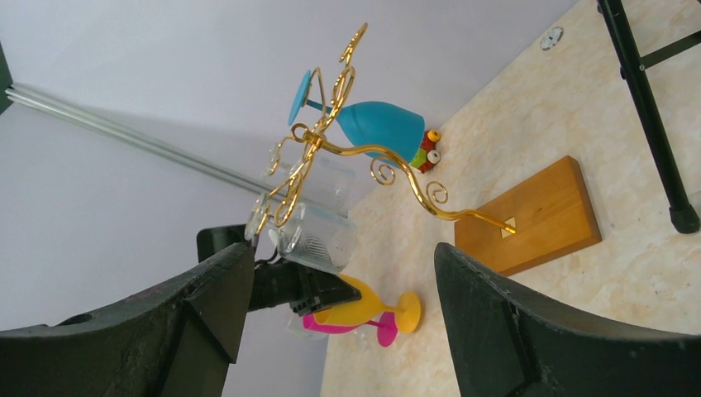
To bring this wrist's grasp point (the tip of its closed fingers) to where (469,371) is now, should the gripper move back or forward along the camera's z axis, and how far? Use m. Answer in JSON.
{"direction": "back", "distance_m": 0.042}

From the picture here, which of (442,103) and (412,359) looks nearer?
(412,359)

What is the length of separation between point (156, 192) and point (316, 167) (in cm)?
67.2

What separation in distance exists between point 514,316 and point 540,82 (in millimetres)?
614

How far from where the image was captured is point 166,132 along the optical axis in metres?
0.95

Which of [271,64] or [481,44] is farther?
[271,64]

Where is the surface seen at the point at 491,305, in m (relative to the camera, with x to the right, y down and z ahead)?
(0.036, 0.027, 0.090)

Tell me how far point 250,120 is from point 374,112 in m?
0.52

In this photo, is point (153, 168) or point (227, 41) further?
point (153, 168)

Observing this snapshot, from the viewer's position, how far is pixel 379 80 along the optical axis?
753mm

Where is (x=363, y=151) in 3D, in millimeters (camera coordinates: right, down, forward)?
(15, -57, 420)

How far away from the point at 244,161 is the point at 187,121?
18.3cm

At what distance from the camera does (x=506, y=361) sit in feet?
0.27

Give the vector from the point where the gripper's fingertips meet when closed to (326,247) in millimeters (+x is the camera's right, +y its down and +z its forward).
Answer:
(-23, 32, 249)

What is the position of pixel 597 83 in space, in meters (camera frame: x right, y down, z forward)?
(0.335, -0.160, 0.480)

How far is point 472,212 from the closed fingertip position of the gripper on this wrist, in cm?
36.3

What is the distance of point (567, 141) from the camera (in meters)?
0.49

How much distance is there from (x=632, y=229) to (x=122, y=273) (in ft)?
3.14

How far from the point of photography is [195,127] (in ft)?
3.05

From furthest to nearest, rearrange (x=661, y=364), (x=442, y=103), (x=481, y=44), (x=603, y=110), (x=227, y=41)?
(x=442, y=103) → (x=227, y=41) → (x=481, y=44) → (x=603, y=110) → (x=661, y=364)

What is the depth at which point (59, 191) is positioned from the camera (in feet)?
2.75

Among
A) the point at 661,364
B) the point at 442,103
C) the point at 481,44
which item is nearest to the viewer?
the point at 661,364

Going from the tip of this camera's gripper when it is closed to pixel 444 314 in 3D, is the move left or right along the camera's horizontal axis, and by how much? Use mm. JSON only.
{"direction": "right", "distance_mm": 39}

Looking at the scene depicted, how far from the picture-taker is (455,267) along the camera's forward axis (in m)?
0.12

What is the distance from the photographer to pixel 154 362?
2.91 inches

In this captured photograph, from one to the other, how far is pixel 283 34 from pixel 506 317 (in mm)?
724

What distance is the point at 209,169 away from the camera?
102.8 cm
